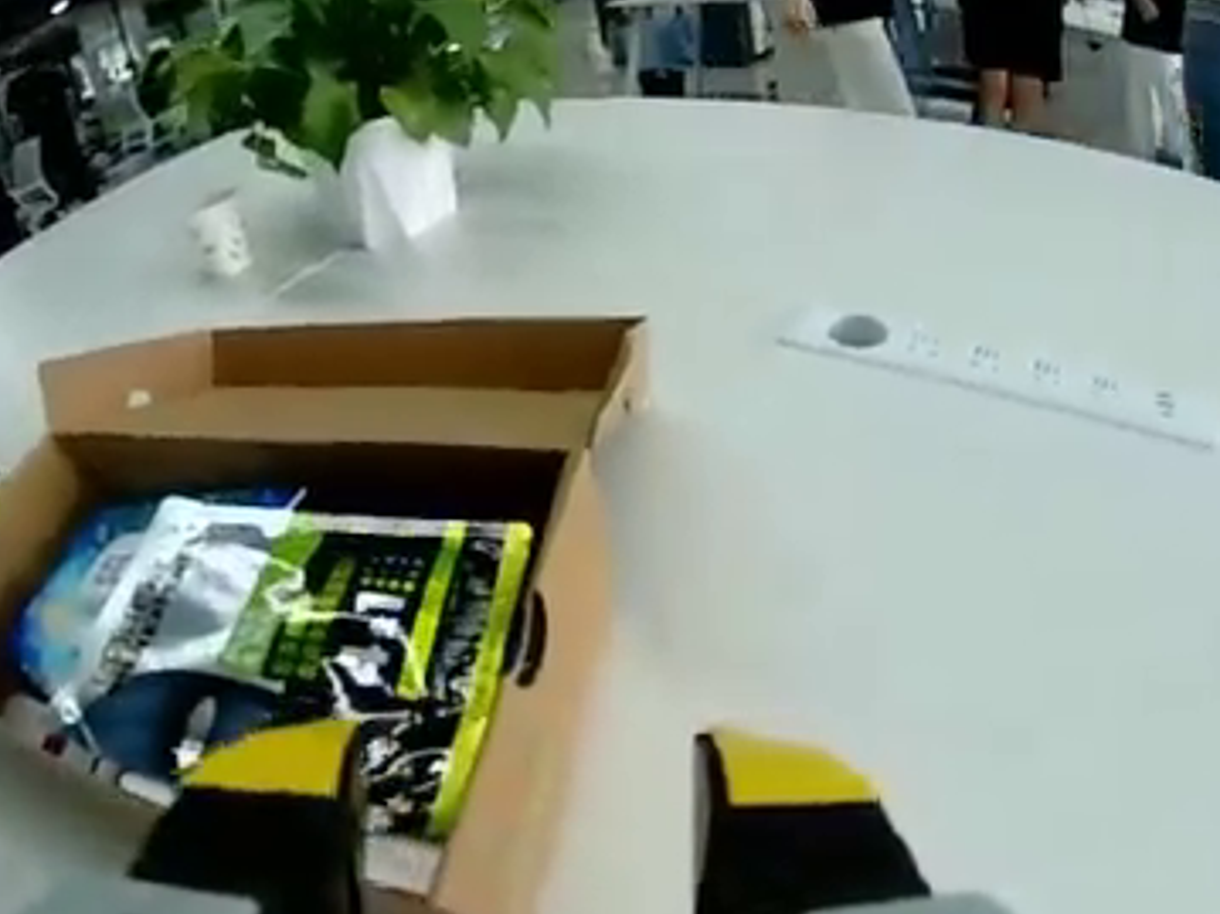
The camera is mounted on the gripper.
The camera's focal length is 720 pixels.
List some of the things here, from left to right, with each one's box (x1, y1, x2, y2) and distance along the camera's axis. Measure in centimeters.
- office chair: [7, 136, 61, 234], 393.5 cm
- blue plastic package: [14, 489, 296, 697], 28.4 cm
- white paper cup: [190, 194, 251, 279], 68.3 cm

